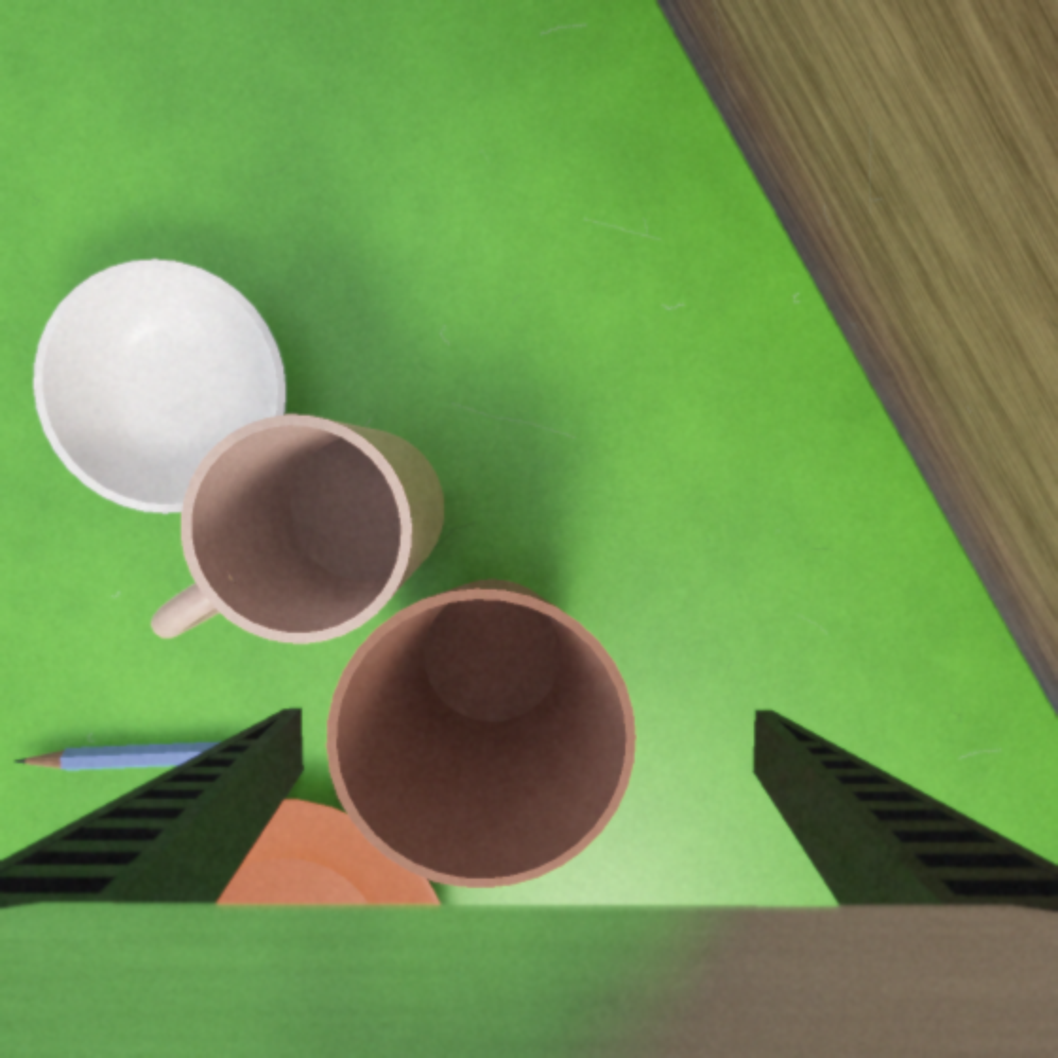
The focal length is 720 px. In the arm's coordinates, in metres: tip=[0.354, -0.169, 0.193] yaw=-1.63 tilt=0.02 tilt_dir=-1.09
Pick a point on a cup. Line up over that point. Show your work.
Cup: at (480, 737)
Where the gripper would land: (522, 597)
Error right in the image ~ -0.017 m
Error up in the image ~ -0.056 m
Image right, in the arm's axes = (cos(yaw), sin(yaw)) = (cos(-1.63), sin(-1.63)) = (-0.059, -0.998)
Image up, in the arm's axes = (-sin(yaw), cos(yaw)) = (0.998, -0.059)
Move = error right * image right + error up * image up = -0.017 * (-0.059, -0.998) + (-0.056) * (0.998, -0.059) = (-0.055, 0.020) m
Goal = tip + move = (0.354, -0.169) + (-0.055, 0.020) = (0.299, -0.149) m
Distance to move = sqrt((-0.055)**2 + 0.020**2) = 0.059 m
Lined up before the move (within 0.02 m)? 0.059 >= 0.02, so no
